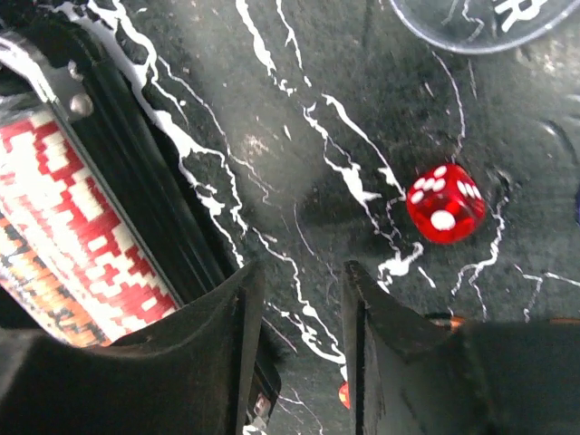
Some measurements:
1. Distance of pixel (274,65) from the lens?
12.2 cm
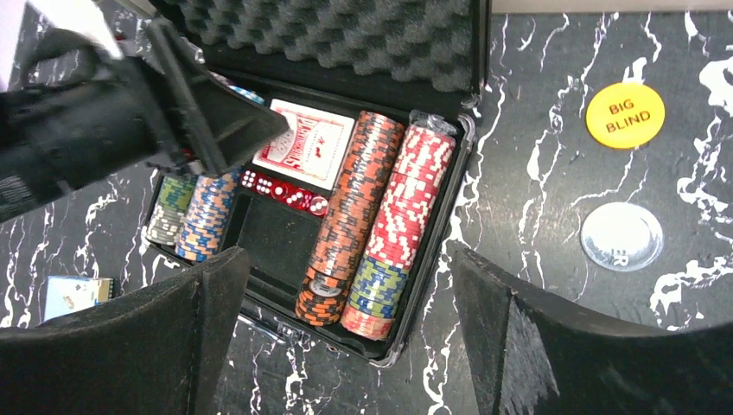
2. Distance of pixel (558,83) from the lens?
29.2 cm
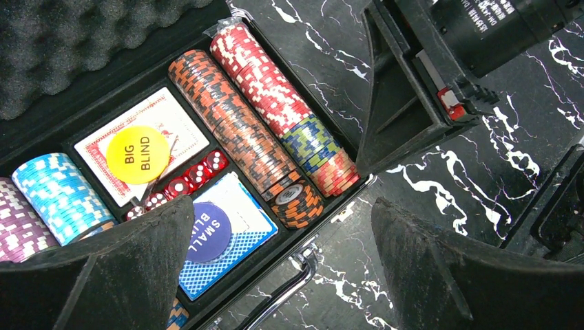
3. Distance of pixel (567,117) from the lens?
35.6 cm
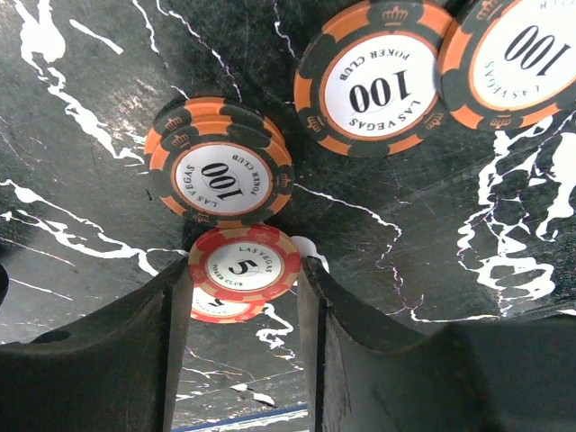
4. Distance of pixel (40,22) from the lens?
8.0 cm
